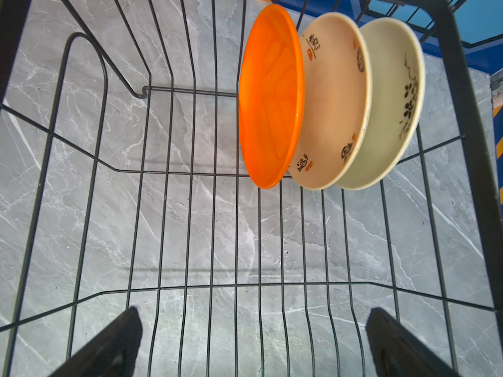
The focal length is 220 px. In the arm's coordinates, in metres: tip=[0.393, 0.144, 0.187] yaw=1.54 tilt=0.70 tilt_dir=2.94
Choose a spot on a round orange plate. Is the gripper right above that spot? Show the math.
Round orange plate: pixel (270, 96)
Going straight down, the gripper lands at: (234, 272)
Error right in the image ≈ 0.029 m
Error up in the image ≈ 0.166 m
Image right, in the arm's axes = (cos(yaw), sin(yaw)) = (cos(1.54), sin(1.54)) = (0.031, 1.000)
Image up, in the arm's axes = (-sin(yaw), cos(yaw)) = (-1.000, 0.031)
Move = error right * image right + error up * image up = 0.029 * (0.031, 1.000) + 0.166 * (-1.000, 0.031) = (-0.165, 0.034) m
New position = tip + move = (0.393, 0.144) + (-0.165, 0.034) = (0.228, 0.178) m
Distance to move = sqrt((-0.165)^2 + 0.034^2) = 0.168 m
Lined up (within 0.02 m)? 0.168 >= 0.02, so no
